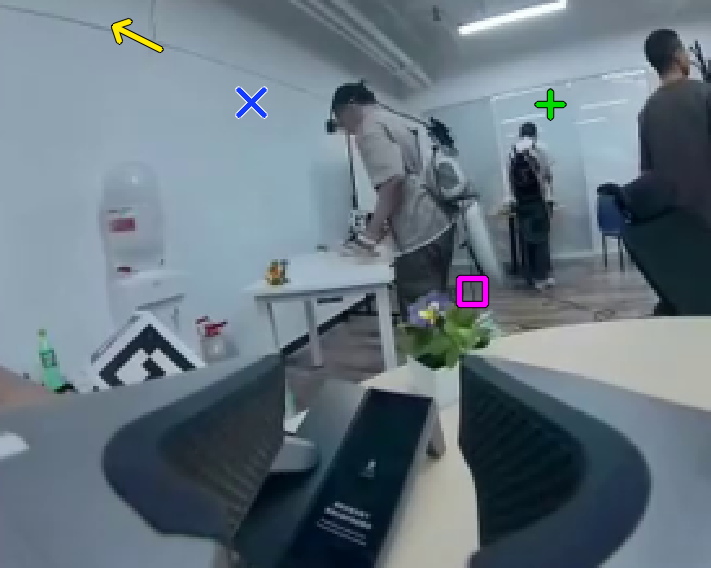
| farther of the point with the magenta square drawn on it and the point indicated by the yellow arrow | the point with the magenta square drawn on it |
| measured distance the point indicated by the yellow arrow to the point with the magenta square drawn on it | 3.60m |
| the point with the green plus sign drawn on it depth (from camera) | 3.34m |
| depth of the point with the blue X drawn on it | 2.00m |
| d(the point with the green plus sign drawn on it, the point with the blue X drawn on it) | 3.80m |
